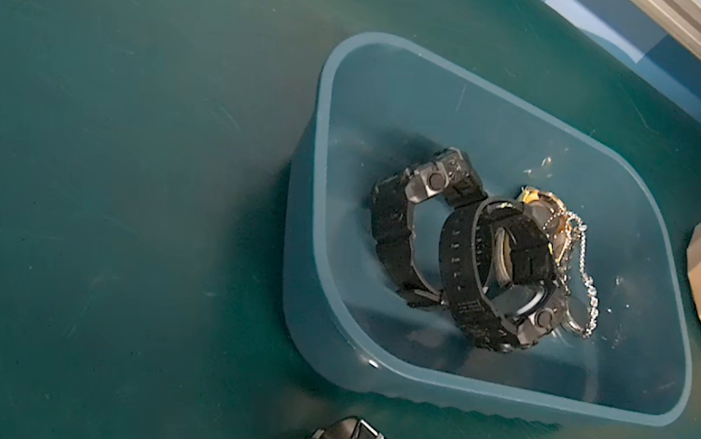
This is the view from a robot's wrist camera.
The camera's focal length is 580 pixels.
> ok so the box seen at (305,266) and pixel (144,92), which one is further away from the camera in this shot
My answer is pixel (144,92).
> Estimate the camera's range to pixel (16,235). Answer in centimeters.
23.5 cm.
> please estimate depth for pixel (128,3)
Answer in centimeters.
29.9 cm or so.
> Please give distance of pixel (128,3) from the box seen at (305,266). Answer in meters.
They're about 0.158 m apart.
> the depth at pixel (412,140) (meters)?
The depth is 0.326 m.
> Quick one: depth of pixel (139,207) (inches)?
Maybe 10.3 in.
